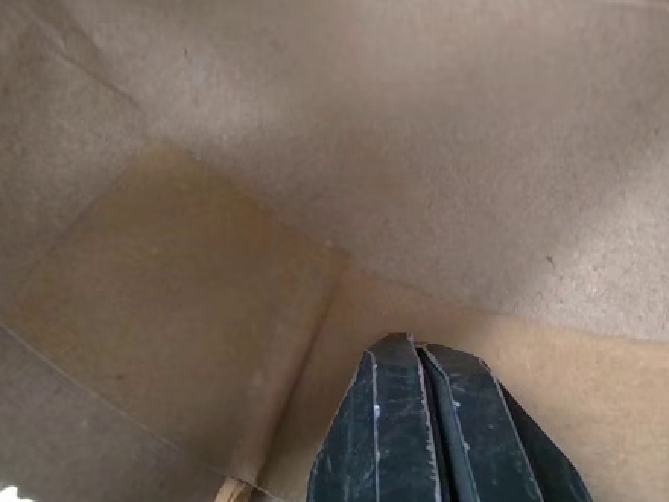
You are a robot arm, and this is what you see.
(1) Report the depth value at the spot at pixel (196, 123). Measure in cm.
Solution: Approximately 12.4cm.
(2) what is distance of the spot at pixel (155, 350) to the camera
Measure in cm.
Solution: Around 10.1cm.
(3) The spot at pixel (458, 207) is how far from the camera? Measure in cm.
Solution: Depth: 11.5cm.
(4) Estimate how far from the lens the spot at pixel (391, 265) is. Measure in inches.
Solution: 4.5in from the camera.
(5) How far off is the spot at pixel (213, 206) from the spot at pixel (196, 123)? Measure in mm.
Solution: About 18mm apart.
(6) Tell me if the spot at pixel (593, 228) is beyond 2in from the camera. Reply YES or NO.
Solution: YES
